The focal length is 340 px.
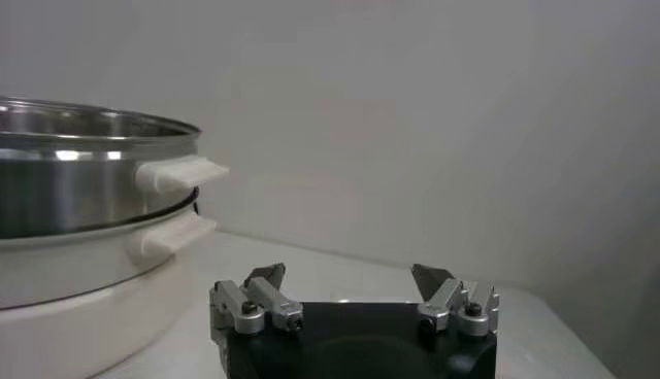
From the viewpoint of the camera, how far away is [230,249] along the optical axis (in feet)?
1.96

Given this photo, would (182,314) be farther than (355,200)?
No

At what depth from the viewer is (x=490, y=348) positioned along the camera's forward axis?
0.452 feet

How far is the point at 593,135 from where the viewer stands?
526mm

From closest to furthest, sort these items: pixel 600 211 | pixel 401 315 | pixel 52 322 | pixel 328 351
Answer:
pixel 328 351 → pixel 401 315 → pixel 52 322 → pixel 600 211

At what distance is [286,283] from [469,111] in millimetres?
405

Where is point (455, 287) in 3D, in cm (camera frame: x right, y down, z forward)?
(6.2, 5.0, 17.2)

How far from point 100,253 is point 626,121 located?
0.70 meters

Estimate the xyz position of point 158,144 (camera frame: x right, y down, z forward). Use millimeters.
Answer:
(-148, -39, 283)

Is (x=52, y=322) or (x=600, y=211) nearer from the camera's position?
(x=52, y=322)

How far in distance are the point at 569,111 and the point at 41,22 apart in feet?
3.20

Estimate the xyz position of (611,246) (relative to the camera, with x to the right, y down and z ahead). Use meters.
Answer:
(0.462, 0.093, 0.558)

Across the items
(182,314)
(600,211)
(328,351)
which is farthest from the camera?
(600,211)

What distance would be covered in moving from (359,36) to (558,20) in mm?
300

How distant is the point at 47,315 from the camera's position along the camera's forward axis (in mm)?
252

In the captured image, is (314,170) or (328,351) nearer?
(328,351)

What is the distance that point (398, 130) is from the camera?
0.58 m

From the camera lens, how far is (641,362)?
1.944ft

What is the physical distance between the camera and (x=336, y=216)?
24.90 inches

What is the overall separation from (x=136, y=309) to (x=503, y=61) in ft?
1.93

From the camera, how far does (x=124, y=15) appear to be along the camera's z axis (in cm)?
62.8

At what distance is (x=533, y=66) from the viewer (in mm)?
520

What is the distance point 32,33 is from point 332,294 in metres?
0.78
